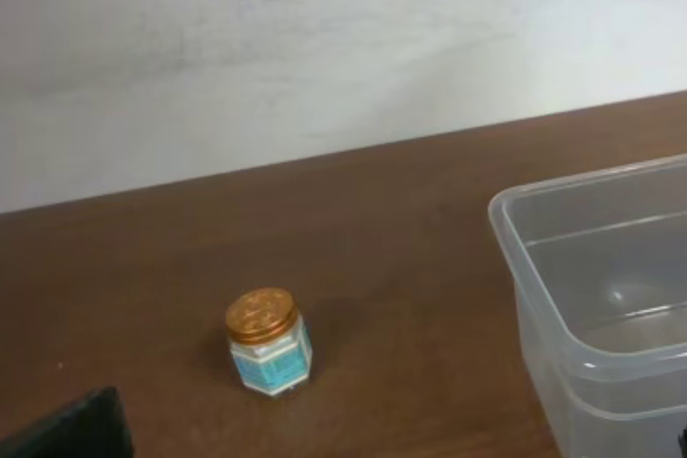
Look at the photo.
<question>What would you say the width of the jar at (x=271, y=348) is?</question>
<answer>About 4.2 cm</answer>
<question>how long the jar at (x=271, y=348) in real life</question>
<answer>About 6.0 cm</answer>
